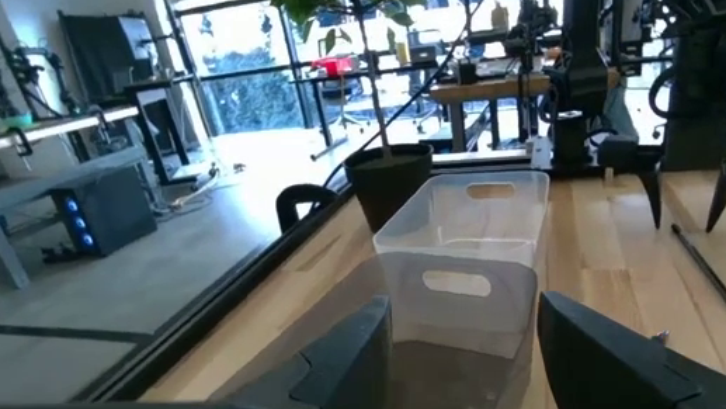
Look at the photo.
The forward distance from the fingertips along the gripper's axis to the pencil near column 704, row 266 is twelve inches.
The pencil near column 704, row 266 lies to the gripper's right.
